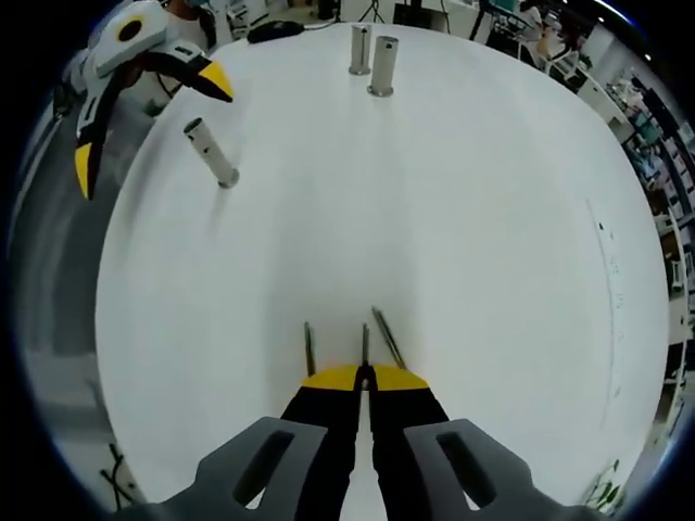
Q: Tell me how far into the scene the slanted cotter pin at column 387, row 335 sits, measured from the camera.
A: 4.9 inches.
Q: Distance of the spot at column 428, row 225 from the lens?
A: 5.7 inches.
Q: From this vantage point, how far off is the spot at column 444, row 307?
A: 5.2 inches.
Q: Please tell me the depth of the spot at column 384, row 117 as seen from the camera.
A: 6.8 inches.
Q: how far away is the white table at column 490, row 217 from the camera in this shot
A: 5.9 inches.
